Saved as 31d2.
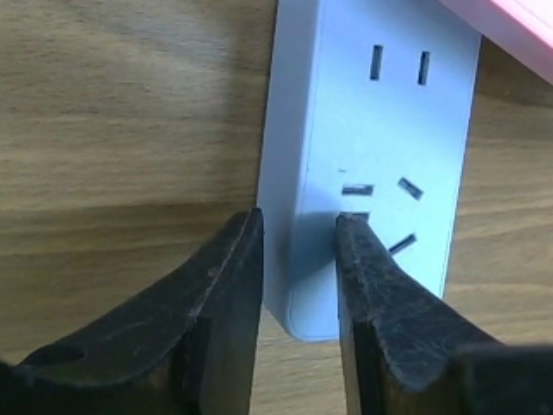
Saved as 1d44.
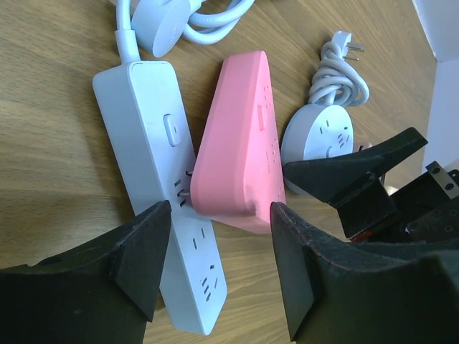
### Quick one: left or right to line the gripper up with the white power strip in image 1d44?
left

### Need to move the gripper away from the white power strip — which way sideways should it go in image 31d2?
left

